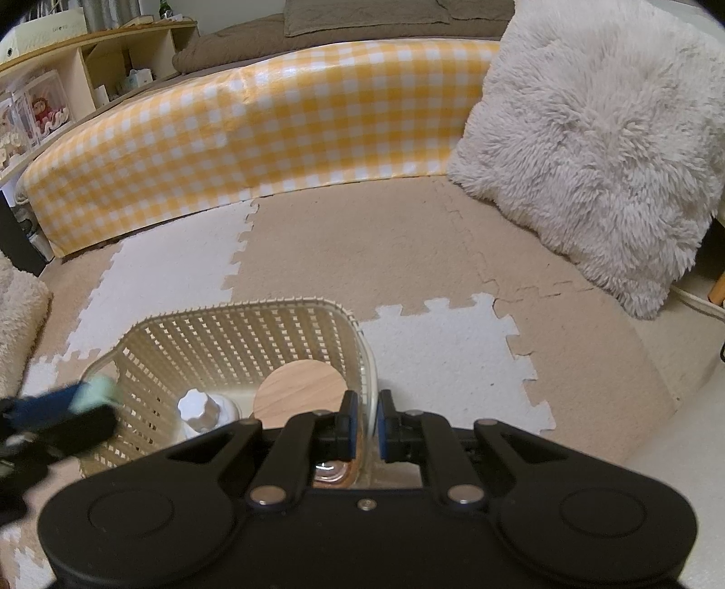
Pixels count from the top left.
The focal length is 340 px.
Query: Tell me how far into the scene point (439, 103) sits, measured from the camera. Roughly is fine. Say it as you would aloud.
Result: Forty-two centimetres.
Query: Is point (92, 308) nearer to the camera than point (595, 116), or the other way round?
Result: Point (595, 116).
Query: Give me the depth of point (360, 222). Roughly is fine. Say it as you would aloud.
Result: Forty-four centimetres.
Query: camera to point (394, 351) distance pls
Roughly is fine. Say it as you would aloud.
Result: Thirty centimetres.
Query: Depth reading at point (599, 70)? Roughly is fine. Say it as you would aloud.
Result: Twenty-one centimetres.
